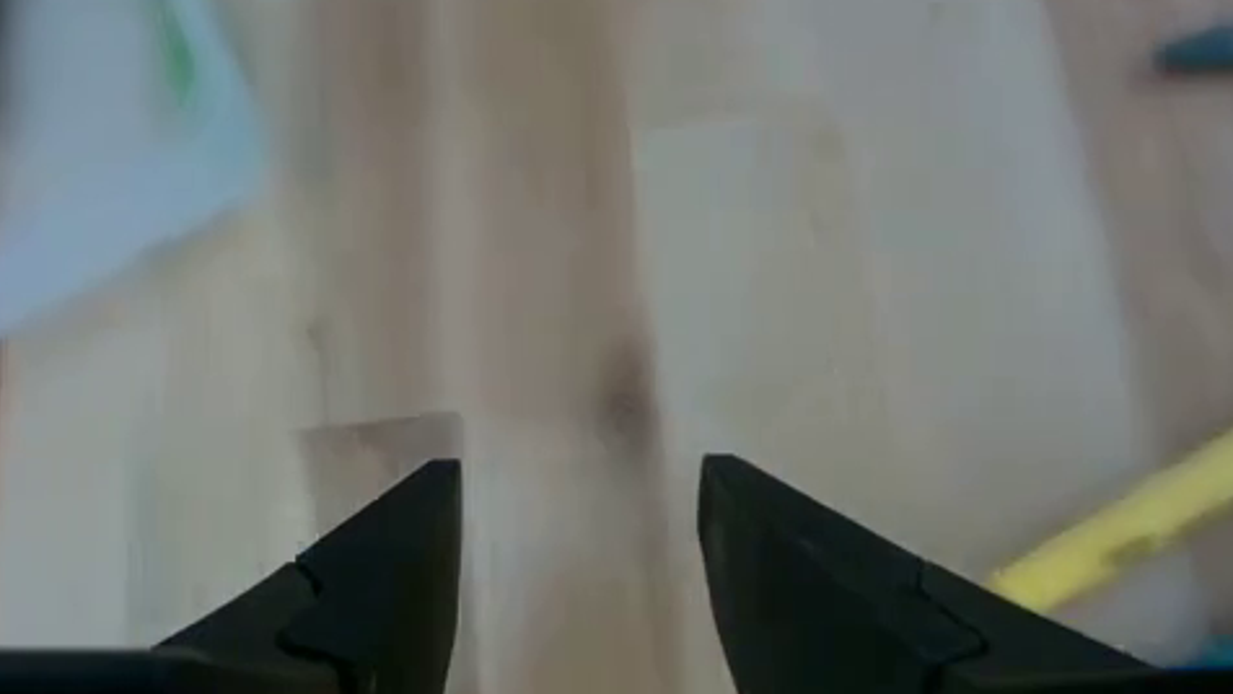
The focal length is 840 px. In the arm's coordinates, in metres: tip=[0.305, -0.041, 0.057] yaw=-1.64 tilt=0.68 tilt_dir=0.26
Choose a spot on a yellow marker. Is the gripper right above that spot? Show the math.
Yellow marker: pixel (1164, 508)
Going straight down, the gripper lands at: (641, 536)
Error right in the image ≈ 0.091 m
Error up in the image ≈ 0.002 m
Image right, in the arm's axes = (cos(yaw), sin(yaw)) = (cos(-1.64), sin(-1.64)) = (-0.069, -0.998)
Image up, in the arm's axes = (-sin(yaw), cos(yaw)) = (0.998, -0.069)
Move = error right × image right + error up × image up = 0.091 × (-0.069, -0.998) + 0.002 × (0.998, -0.069) = (-0.004, -0.091) m
New position = tip + move = (0.305, -0.041) + (-0.004, -0.091) = (0.301, -0.132) m
Length of the move = √((-0.004)² + (-0.091)²) = 0.091 m
Lined up (within 0.02 m)? 0.091 ≥ 0.02, so no
